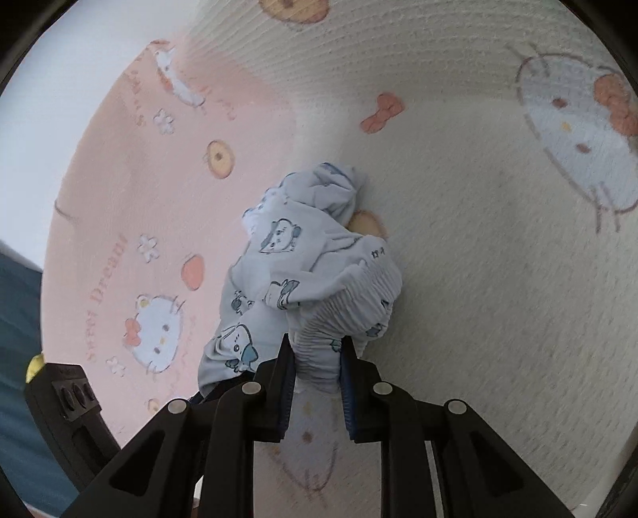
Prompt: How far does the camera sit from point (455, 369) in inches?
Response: 4.4 in, roughly.

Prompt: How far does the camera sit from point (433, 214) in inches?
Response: 5.8 in, roughly.

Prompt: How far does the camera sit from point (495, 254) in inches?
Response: 4.4 in, roughly.

